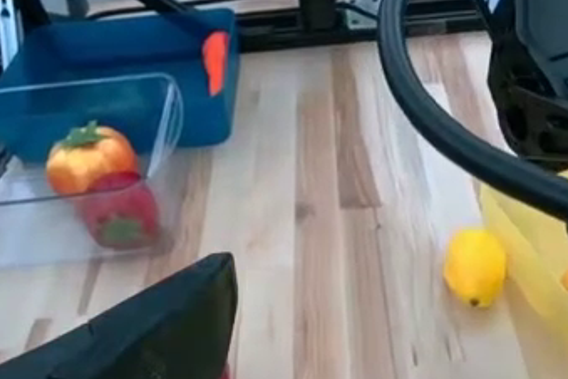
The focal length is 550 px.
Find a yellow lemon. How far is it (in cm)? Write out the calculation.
Pixel: (476, 260)
Edges: (475, 228), (475, 306)
Size in the image = 306 - 228 = 78 px
Real size ~ 6.1 cm
Distance from the camera = focal length * real size / size in the image = 550 * 6.1 / 78 = 43.0 cm
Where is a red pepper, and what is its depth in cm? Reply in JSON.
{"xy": [118, 208], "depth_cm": 44.0}
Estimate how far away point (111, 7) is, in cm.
79.7
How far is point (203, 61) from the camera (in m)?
0.711
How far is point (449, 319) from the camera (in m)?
0.437
